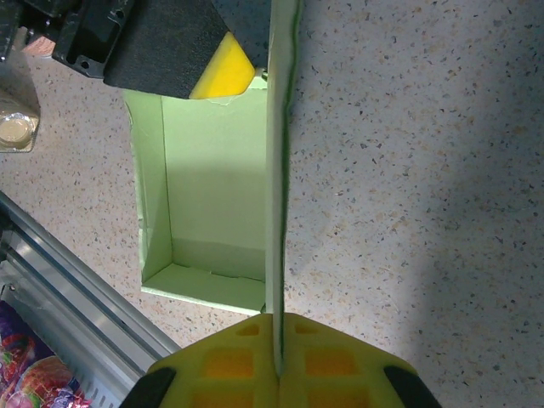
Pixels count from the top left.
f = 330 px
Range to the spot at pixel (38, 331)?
35.9 cm from the camera.
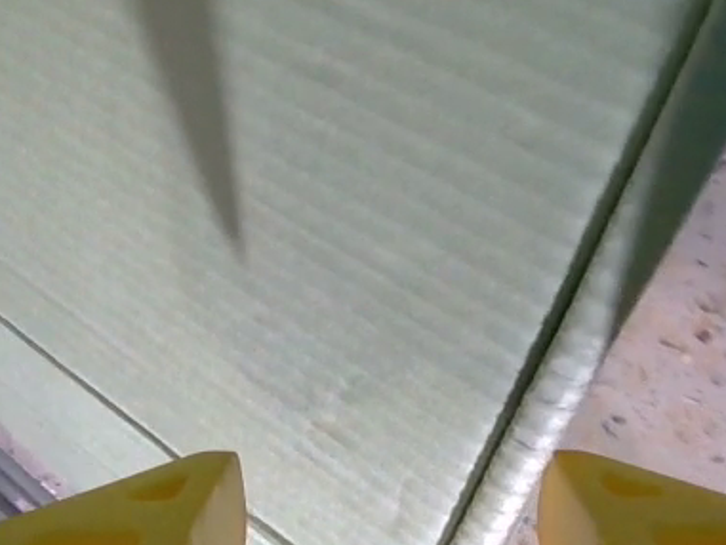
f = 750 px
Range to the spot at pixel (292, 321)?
9.5 cm from the camera.
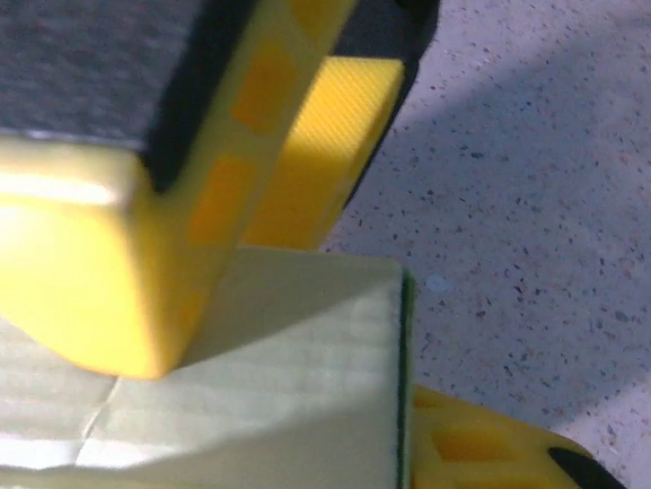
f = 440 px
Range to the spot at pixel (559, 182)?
19.0 cm from the camera.
